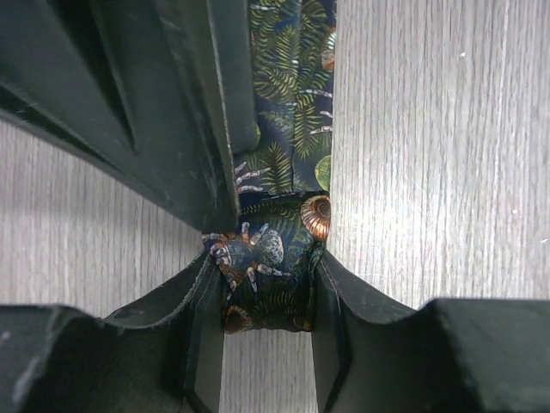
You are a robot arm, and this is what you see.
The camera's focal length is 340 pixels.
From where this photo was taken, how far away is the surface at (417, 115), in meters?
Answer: Approximately 0.156 m.
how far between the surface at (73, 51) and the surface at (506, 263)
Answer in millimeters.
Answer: About 178 mm.
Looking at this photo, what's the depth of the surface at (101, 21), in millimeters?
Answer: Approximately 62 mm.
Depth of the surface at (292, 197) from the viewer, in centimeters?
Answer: Its depth is about 12.4 cm.
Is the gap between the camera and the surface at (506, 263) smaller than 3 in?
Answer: No
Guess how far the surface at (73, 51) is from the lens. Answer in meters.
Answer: I'd estimate 0.061 m.
